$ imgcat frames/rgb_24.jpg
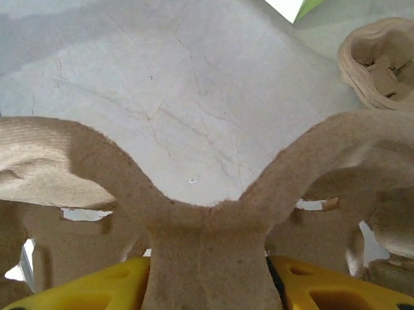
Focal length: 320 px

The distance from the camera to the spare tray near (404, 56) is 0.36 metres.
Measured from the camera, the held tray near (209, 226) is 0.07 metres away.
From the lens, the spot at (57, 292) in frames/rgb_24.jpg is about 0.07 metres away.
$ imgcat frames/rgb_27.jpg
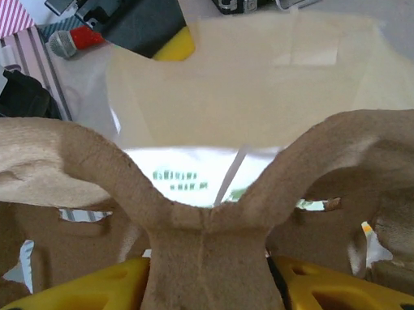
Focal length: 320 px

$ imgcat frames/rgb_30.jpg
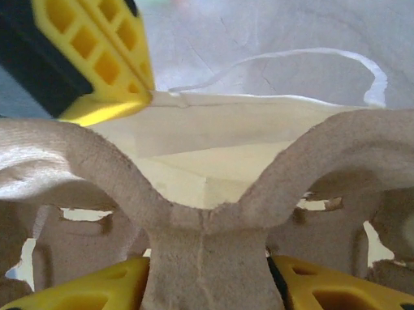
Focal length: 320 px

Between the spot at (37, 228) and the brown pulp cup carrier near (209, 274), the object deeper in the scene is the spot at (37, 228).
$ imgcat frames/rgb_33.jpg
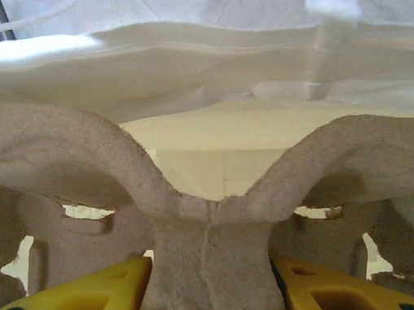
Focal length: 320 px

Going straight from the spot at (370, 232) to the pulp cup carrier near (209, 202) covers 0.08 metres.
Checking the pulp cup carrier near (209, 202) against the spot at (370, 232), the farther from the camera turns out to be the spot at (370, 232).
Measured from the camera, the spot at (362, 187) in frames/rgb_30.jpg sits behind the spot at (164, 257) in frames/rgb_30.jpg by 0.03 metres.
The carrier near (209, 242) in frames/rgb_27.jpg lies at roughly 0.07 metres from the camera.
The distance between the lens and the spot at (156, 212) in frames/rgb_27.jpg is 0.07 metres.
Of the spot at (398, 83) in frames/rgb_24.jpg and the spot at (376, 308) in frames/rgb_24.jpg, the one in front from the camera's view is the spot at (376, 308) in frames/rgb_24.jpg.
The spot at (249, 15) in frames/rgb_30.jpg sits 0.43 metres from the camera.
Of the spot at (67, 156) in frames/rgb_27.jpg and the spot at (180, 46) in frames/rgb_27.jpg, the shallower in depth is the spot at (67, 156) in frames/rgb_27.jpg.
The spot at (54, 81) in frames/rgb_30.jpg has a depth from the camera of 0.10 metres.
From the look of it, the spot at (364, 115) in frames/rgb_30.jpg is 0.07 metres from the camera.
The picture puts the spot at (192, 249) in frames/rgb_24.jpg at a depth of 0.07 metres.
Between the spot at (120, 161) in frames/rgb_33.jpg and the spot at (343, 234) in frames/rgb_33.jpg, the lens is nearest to the spot at (120, 161) in frames/rgb_33.jpg.
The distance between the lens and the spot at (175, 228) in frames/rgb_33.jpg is 0.07 metres.
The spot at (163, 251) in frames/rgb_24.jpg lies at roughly 0.07 metres from the camera.
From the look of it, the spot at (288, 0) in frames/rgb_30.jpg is 0.41 metres from the camera.
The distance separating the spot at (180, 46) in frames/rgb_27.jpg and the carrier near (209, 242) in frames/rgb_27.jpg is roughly 0.19 metres.
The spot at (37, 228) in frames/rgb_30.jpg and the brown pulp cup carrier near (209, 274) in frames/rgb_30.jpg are 0.08 metres apart.
